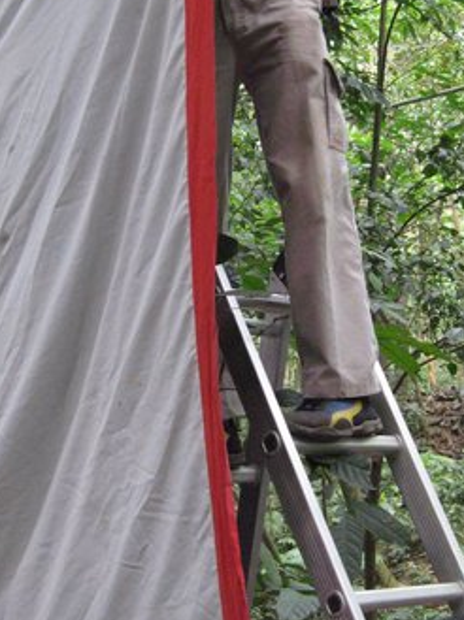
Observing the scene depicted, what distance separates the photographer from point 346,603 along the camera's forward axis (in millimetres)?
1871

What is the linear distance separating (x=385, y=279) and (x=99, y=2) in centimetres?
233

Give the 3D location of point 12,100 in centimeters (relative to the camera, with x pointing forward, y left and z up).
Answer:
(235, 40, 38)

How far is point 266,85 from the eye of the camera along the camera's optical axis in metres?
2.35

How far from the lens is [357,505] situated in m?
2.30

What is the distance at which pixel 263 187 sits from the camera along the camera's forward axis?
17.0 feet

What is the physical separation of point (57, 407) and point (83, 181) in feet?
1.22

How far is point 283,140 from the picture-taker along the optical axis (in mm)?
2294

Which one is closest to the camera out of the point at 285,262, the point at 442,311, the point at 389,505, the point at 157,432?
the point at 157,432

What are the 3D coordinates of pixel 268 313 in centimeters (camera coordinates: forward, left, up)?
(273, -8, -1)

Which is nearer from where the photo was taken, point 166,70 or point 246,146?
point 166,70

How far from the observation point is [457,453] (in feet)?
32.7

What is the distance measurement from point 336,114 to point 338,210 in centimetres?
18

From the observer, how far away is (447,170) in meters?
4.65

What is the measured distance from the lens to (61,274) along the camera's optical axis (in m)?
2.07

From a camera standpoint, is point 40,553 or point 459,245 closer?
point 40,553

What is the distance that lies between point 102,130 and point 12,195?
0.74 ft

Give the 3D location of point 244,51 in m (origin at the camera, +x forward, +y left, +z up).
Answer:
(2.37, -0.02, 0.48)

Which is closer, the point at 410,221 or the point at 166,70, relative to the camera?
the point at 166,70

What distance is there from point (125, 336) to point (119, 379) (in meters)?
0.07

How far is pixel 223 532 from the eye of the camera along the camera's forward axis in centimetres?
176

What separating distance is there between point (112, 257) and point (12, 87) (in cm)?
50

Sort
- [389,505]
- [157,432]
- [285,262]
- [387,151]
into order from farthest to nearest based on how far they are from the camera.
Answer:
[389,505]
[387,151]
[285,262]
[157,432]
